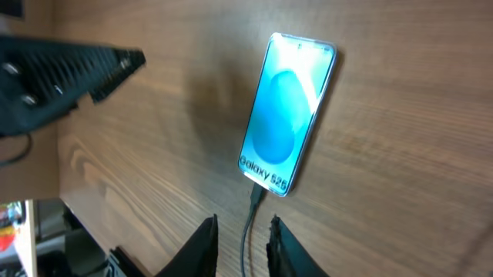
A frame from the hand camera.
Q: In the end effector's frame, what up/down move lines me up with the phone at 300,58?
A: up 4.4 cm
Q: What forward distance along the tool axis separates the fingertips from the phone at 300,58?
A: approximately 15.9 cm
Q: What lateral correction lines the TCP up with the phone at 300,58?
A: right 4.9 cm
